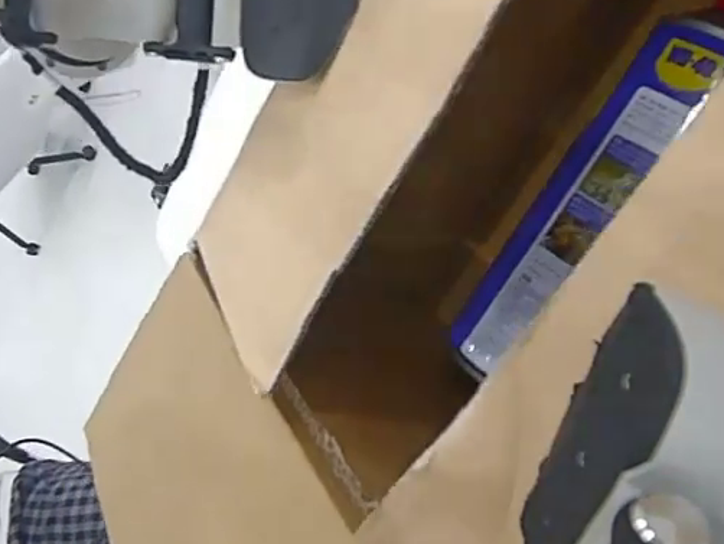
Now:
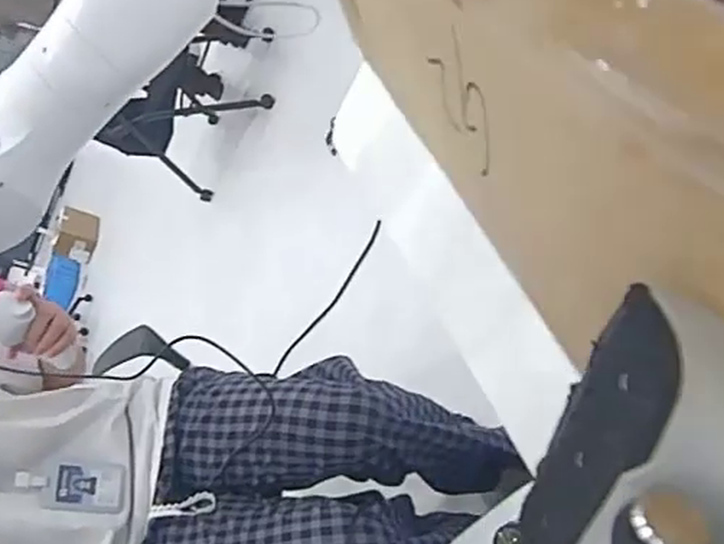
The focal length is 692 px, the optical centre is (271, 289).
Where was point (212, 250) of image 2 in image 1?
[41, 312]
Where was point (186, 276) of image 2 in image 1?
[17, 335]
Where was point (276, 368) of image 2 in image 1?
hidden
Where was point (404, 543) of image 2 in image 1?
out of view
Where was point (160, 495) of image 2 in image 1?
out of view
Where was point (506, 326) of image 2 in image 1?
hidden
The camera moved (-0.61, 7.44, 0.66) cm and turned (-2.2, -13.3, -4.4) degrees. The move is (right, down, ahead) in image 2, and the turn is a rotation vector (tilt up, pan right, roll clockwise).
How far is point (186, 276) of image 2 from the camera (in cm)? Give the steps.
In image 1: (17, 335)
Lens distortion: small
Without the rotation = (17, 335) rotated by (2.2, 13.3, 4.4) degrees = (186, 294)
Parallax in y = 294 − 276 = 18 px
Pixels from centre = 294 − 289 = 5 px
Depth = (focal length × move down − pixels from centre × move ahead) / parallax = (692 × 7.44 − 5 × 0.66) / 18 = (5148.48 − 3.3) / 18 = 5145.18 / 18 = 285.8 cm
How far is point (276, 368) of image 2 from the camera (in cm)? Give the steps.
In image 1: hidden, so can't triangulate
Depth by eye ≈ 196.7 cm
